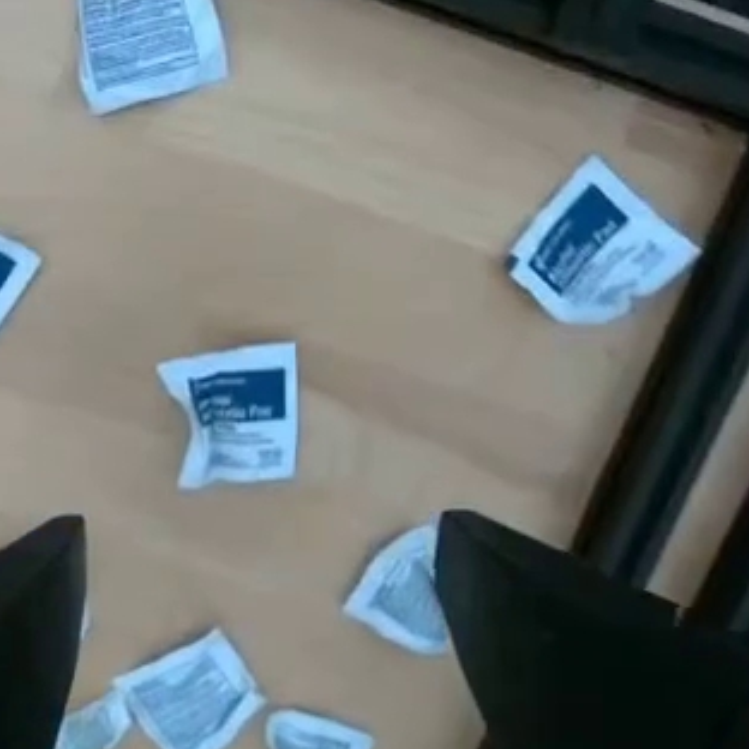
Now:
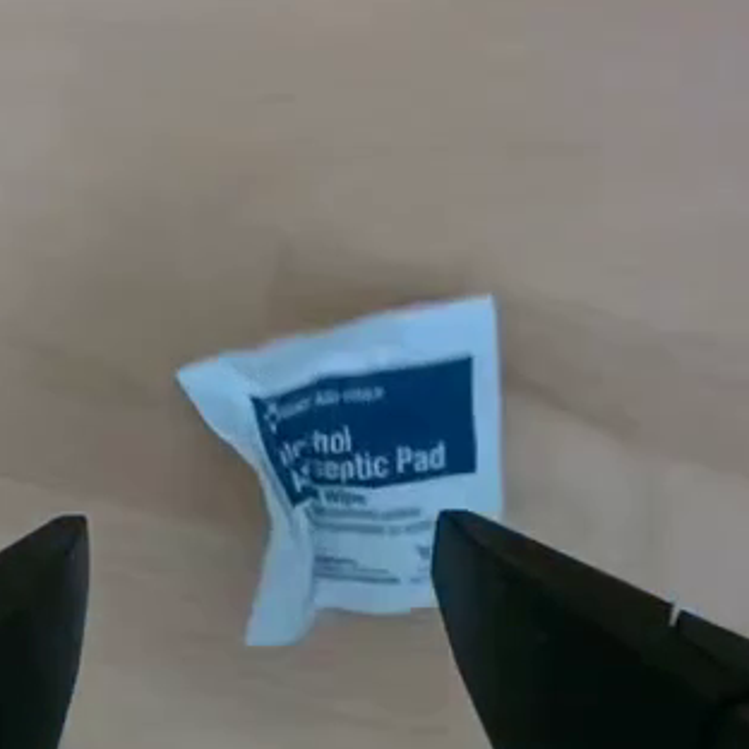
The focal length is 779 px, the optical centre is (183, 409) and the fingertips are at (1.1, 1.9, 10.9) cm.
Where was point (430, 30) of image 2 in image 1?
[273, 226]
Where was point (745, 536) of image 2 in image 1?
[407, 456]
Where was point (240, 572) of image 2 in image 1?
[176, 454]
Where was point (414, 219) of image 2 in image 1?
[263, 305]
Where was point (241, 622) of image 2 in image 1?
[176, 478]
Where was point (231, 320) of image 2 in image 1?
[180, 343]
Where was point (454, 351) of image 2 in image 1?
[277, 365]
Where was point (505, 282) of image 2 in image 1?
[301, 335]
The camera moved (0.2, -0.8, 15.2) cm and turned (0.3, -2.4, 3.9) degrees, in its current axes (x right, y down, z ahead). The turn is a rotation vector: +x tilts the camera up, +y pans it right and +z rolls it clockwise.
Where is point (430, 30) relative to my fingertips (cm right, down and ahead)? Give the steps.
Match in image 1: (273, 226)
Lens distortion: small
Without the rotation = (273, 226) rotated by (-0.3, 2.4, -3.9) degrees = (293, 222)
Disparity in y = 222 - 30 = 192 px
Pixels from centre = 222 - 409 = -187 px
Depth = (focal length * move down - pixels from centre * move ahead) / disparity = (779 * (-0.8) - (-187) * 15.2) / 192 = (-623.2 - (-2842.4)) / 192 = 2219.2 / 192 = 11.6 cm
Right of the camera = (x - centre x) * depth / focal length = (430 - 183) * 11.6 / 779 = 3.7 cm
Down from the camera = (y - centre y) * depth / focal length = (30 - 409) * 11.6 / 779 = -5.6 cm
Offset = (right, down, depth) - fingertips = (3.7, -5.6, 11.6) - (1.1, 1.9, 10.9) = (2.6, -7.5, 0.7) cm
Between the fingers? no
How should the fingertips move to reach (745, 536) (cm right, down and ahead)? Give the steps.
Match in image 1: (407, 456)
Lens distortion: small
Without the rotation = (407, 456) rotated by (-0.3, 2.4, -3.9) degrees = (446, 444)
Disparity in x = 446 - 745 = -299 px
Pixels from centre = 446 - 183 = 263 px
Depth = (focal length * move right - pixels from centre * move ahead) / disparity = (779 * 0.2 - 263 * 15.2) / (-299) = (155.8 - 3997.6) / (-299) = -3841.8 / (-299) = 12.8 cm
Right of the camera: about 9.4 cm
Down from the camera: about 2.1 cm
Offset = (right, down, depth) - fingertips = (9.4, 2.1, 12.8) - (1.1, 1.9, 10.9) = (8.3, 0.2, 1.9) cm
Between the fingers? no
